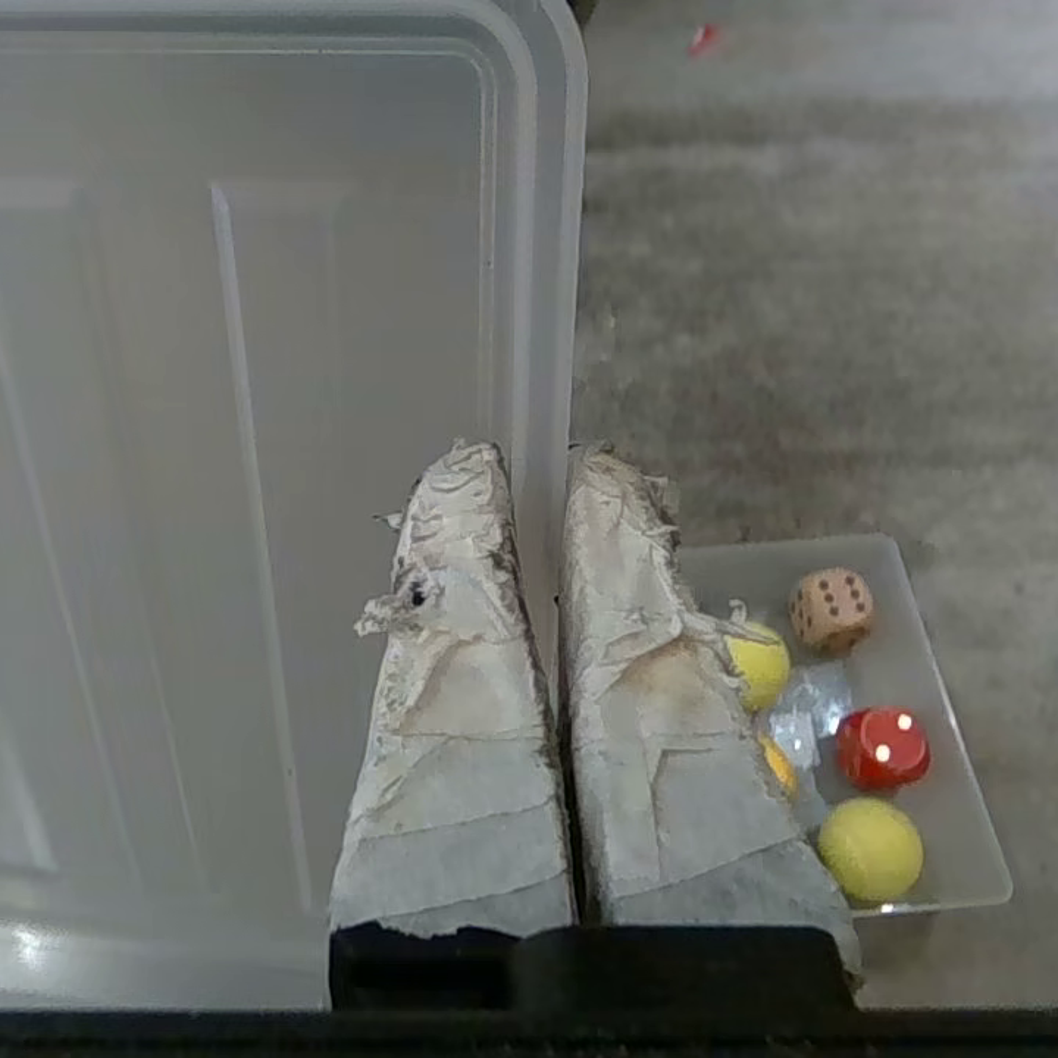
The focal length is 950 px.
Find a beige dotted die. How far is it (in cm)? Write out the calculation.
Location: (830, 607)
Edges: (826, 569), (838, 652)
Size in the image = √((838 − 826)² + (652 − 569)²) = 84 px
Real size ≈ 6.3 cm
Distance from the camera = focal length × real size / size in the image = 950 × 6.3 / 84 = 71.2 cm
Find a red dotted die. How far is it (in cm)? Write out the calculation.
Location: (883, 747)
Edges: (883, 707), (883, 791)
Size in the image = 791 − 707 = 84 px
Real size ≈ 5.8 cm
Distance from the camera = focal length × real size / size in the image = 950 × 5.8 / 84 = 65.6 cm
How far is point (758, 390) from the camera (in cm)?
88.0
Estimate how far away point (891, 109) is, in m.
1.079
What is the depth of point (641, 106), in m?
1.090
